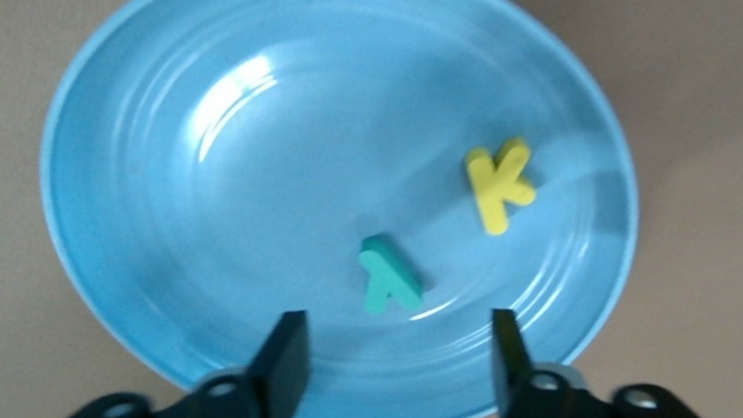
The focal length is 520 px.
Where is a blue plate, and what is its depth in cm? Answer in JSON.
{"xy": [284, 106], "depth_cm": 17.3}
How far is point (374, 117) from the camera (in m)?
0.175
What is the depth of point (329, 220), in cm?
19.4
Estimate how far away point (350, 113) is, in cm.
17.4
